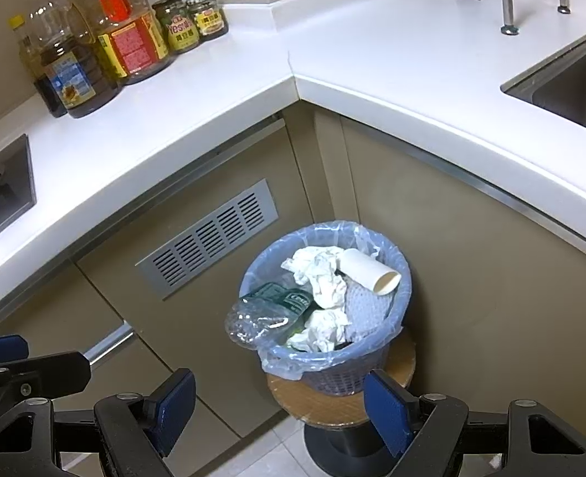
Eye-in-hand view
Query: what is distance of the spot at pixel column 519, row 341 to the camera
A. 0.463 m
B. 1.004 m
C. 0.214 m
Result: A
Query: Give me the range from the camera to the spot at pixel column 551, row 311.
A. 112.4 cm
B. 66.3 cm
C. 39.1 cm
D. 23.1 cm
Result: C
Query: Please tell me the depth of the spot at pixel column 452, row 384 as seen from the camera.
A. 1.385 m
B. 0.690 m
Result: B
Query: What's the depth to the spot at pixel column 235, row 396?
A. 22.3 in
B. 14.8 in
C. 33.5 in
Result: C
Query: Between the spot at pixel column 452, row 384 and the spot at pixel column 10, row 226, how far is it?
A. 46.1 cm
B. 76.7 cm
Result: B
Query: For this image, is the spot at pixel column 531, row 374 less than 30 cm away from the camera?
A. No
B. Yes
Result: A
